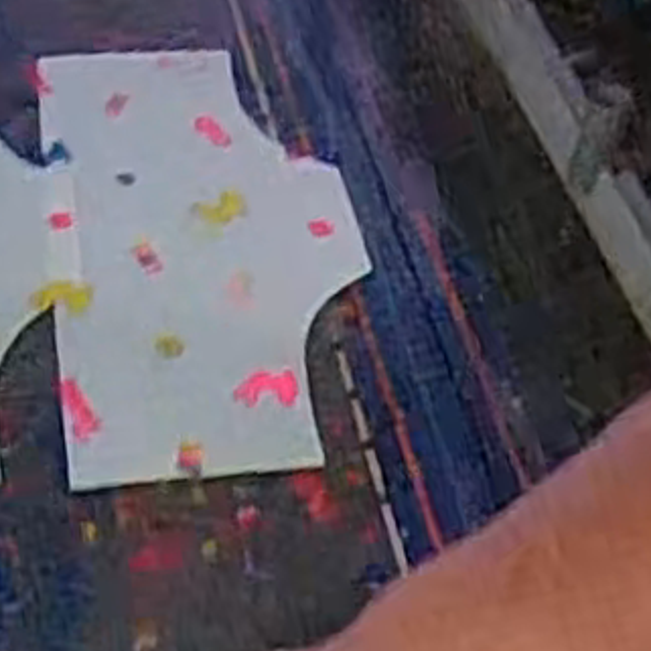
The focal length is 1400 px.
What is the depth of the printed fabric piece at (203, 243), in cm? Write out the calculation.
Edge pixels: (203, 50), (203, 478)
Actual size ≈ 21.5 cm
Size in pixels = 478 − 50 = 428 px
Depth = focal length × actual size / size in pixels = 1400 × 21.5 / 428 = 70.3 cm
